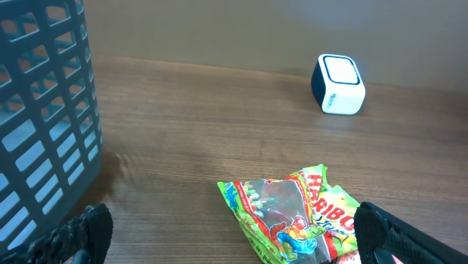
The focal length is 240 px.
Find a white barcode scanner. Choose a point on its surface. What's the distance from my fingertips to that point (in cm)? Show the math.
Where the fingertips would meet: pixel (232, 216), depth ≈ 9.5 cm
White barcode scanner: pixel (338, 90), depth ≈ 48.1 cm
Ahead = object depth - fingertip depth = 48.1 - 9.5 = 38.6 cm
Right of the fingertips ≈ 21.2 cm
Down from the fingertips ≈ -11.9 cm
Straight-line distance = √(ahead² + right² + down²) = √(38.6² + 21.2² + (-11.9)²) = 45.6 cm
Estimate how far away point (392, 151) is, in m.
0.439
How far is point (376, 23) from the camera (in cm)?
55.8
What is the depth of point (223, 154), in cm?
38.2
